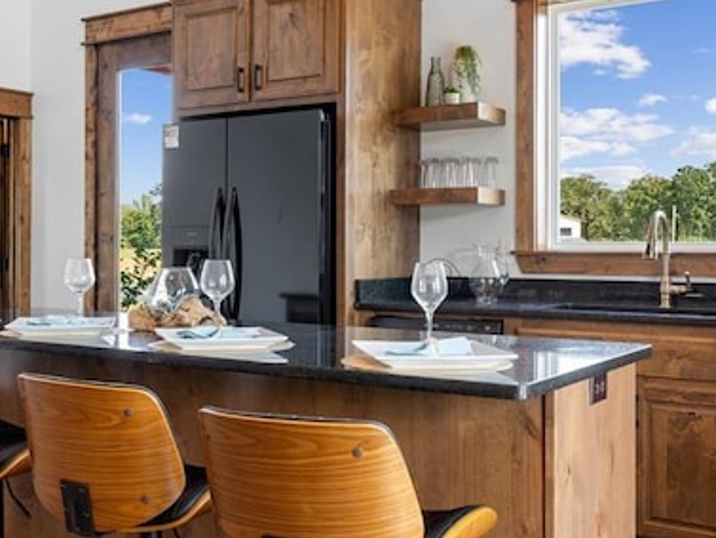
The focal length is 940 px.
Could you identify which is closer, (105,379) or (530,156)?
(105,379)

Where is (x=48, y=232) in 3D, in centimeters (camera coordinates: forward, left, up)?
(580, 195, 23)

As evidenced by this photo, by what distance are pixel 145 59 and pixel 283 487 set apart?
14.3 ft

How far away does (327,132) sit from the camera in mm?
4048

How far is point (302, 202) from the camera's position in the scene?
4089 mm

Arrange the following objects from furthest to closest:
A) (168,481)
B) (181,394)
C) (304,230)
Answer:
(304,230) > (181,394) > (168,481)

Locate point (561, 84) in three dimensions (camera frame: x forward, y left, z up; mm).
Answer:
(4364, -912, 834)

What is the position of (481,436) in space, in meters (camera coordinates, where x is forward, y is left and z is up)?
(2.03, -0.26, -0.35)

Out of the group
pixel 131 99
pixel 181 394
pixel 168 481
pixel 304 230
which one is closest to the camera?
pixel 168 481

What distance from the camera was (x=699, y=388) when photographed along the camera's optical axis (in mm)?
3382

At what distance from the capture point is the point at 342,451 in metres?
1.58

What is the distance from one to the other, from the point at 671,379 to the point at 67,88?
157 inches

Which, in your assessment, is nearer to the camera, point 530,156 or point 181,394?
point 181,394

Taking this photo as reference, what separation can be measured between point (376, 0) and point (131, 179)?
211 centimetres

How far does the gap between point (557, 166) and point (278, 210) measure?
129 centimetres

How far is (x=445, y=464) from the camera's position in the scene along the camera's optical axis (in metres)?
2.08

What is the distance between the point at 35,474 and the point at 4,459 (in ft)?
0.95

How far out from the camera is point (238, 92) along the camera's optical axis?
434cm

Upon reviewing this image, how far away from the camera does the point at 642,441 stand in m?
3.48

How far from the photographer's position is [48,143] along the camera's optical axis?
5812mm

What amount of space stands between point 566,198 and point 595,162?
0.20m

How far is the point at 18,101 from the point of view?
227 inches

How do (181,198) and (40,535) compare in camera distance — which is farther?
(181,198)
